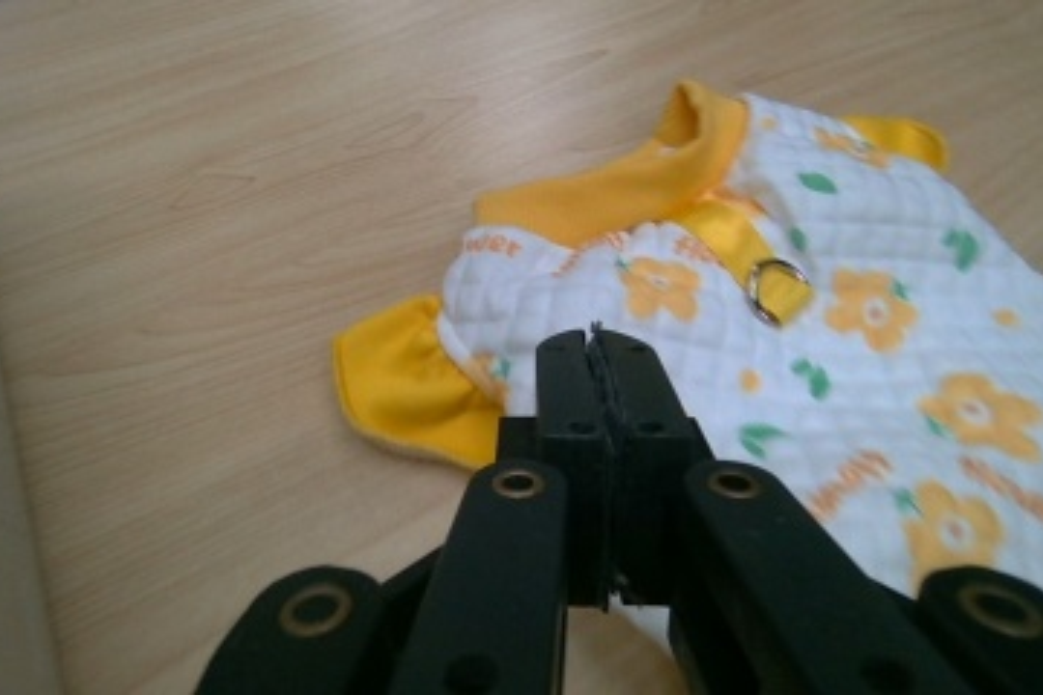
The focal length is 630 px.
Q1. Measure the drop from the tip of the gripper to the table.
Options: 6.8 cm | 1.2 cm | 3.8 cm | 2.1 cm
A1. 6.8 cm

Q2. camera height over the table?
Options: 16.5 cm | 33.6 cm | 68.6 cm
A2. 16.5 cm

